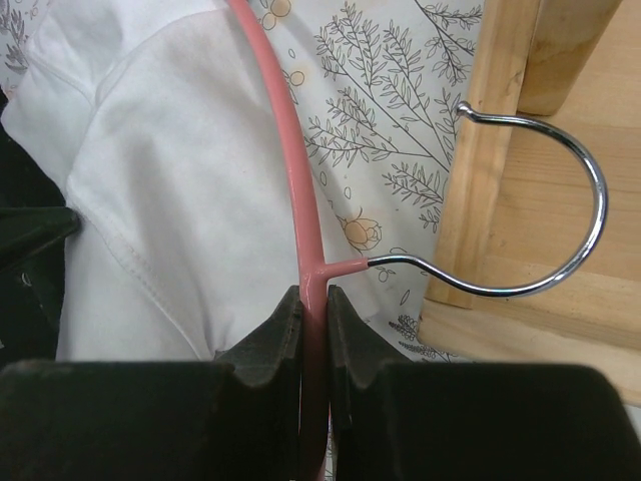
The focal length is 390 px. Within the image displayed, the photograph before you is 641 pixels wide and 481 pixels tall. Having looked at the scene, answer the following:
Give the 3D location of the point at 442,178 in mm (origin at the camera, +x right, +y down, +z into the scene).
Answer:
(57, -31, 183)

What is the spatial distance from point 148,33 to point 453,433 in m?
0.23

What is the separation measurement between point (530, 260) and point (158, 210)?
0.532 feet

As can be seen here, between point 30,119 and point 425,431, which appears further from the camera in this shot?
point 30,119

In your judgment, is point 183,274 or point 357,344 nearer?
point 357,344

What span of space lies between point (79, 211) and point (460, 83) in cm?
18.1

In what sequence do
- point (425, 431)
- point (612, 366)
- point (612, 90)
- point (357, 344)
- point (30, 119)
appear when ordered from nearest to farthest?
point (425, 431)
point (357, 344)
point (612, 366)
point (612, 90)
point (30, 119)

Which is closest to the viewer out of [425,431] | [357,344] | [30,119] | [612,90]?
[425,431]

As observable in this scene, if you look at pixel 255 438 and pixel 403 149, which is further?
pixel 403 149

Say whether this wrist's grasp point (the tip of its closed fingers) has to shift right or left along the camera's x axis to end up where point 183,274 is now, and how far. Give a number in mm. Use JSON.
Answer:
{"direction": "left", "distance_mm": 62}

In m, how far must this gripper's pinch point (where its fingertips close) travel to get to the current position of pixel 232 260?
0.06

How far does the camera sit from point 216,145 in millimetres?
176

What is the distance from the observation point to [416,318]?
7.37 inches

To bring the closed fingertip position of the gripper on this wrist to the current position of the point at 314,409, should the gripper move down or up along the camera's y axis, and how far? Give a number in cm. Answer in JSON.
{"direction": "down", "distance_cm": 2.6}

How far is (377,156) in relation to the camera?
195 mm

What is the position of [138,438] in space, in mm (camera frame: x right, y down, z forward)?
(-14, 15, 31)

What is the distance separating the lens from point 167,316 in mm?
175

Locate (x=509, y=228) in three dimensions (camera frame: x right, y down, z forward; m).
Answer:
(0.080, -0.007, 0.167)

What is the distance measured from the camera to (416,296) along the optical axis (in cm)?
18.7

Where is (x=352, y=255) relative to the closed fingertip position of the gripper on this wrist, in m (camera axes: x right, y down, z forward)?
(0.017, -0.014, 0.045)

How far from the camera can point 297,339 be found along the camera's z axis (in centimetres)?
9.5

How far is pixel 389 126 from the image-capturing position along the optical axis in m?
0.19

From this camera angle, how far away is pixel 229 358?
8.1 centimetres

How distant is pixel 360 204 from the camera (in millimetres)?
198

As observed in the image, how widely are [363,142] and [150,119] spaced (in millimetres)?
101

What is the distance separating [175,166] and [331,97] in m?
0.09

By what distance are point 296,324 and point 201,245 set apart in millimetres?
98
